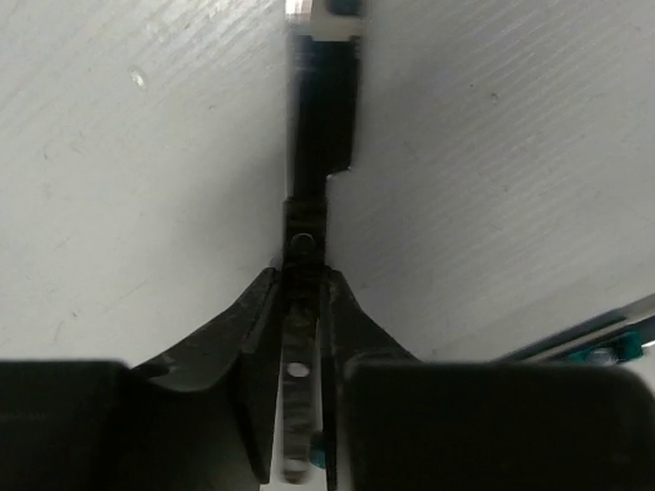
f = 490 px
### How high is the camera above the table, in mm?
126 mm.

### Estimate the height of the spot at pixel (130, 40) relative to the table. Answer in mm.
0 mm.

